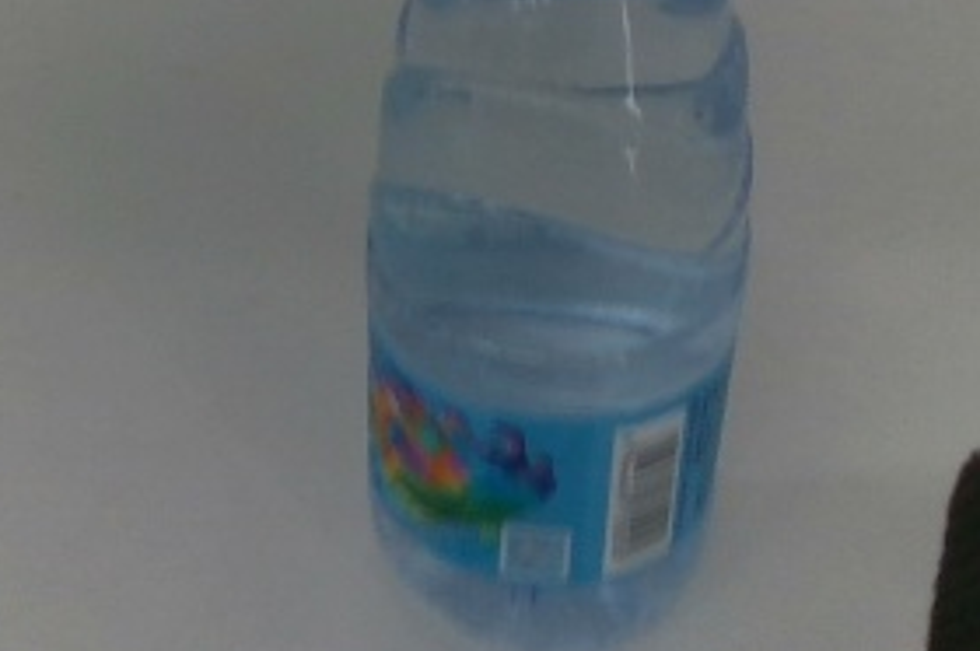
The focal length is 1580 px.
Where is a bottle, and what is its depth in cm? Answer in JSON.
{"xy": [561, 187], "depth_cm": 24.9}
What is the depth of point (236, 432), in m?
0.35
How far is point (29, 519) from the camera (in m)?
0.33
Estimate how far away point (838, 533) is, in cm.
32.7
